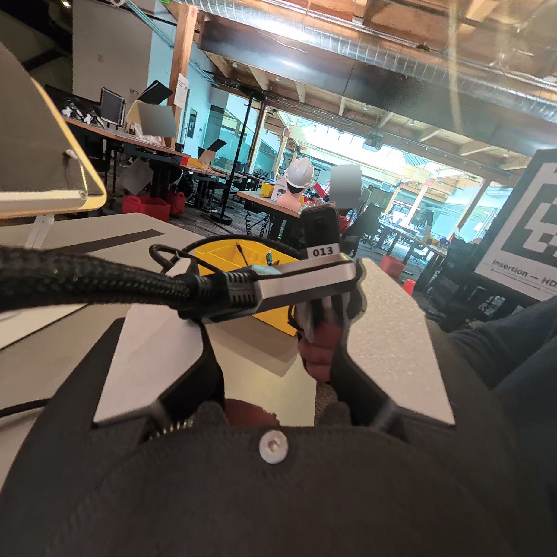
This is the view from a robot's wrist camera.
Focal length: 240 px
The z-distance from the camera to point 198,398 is 0.07 metres.
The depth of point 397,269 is 4.50 metres.
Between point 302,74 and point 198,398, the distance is 4.87 metres.
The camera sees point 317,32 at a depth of 3.07 metres.
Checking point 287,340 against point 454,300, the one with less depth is point 287,340.
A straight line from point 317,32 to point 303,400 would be 4.26 metres long.
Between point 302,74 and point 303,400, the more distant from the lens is point 302,74.
